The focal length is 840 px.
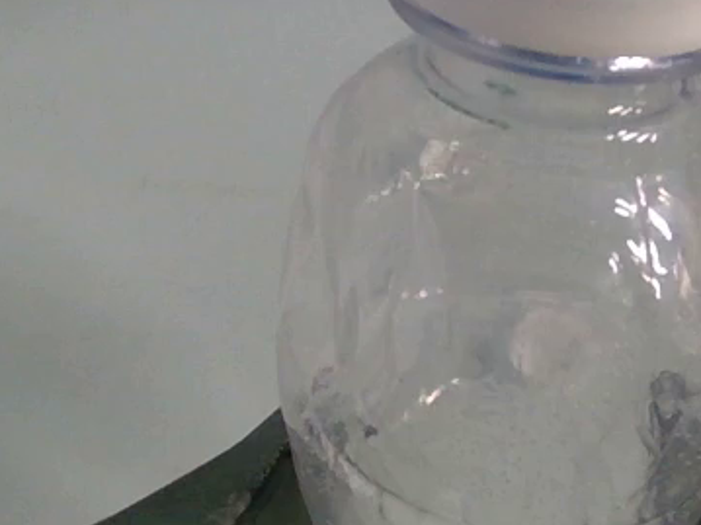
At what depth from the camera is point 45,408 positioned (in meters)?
0.344

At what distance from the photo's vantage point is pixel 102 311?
35.3 cm

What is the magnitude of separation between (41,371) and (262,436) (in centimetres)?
25.6

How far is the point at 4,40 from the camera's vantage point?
0.407m

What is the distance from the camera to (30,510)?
33.1 centimetres

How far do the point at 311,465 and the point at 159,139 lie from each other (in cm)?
28.8

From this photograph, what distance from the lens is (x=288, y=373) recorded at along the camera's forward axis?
33.1 cm

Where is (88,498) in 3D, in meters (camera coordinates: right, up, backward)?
(-0.093, -0.087, -0.328)

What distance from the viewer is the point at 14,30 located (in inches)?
16.07

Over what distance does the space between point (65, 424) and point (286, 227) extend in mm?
111

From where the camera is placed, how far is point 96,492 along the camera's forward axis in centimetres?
32.8

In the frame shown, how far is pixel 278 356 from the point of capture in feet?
1.094

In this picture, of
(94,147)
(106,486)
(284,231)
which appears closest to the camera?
(106,486)

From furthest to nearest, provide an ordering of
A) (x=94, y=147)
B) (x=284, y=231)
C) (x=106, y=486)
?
(x=94, y=147) > (x=284, y=231) > (x=106, y=486)

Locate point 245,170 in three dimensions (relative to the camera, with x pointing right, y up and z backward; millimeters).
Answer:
(-41, 37, -363)

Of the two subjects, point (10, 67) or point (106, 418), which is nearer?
point (106, 418)

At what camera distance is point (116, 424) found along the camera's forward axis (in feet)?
1.102

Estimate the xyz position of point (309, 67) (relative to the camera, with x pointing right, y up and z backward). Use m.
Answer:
(-0.016, 0.084, -0.375)

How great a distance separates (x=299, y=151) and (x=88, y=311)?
0.104m

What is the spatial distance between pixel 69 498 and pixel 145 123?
15.4 centimetres

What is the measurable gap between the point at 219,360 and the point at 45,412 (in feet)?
0.220

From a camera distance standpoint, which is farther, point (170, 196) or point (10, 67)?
point (10, 67)

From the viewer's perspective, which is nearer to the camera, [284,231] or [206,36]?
[284,231]
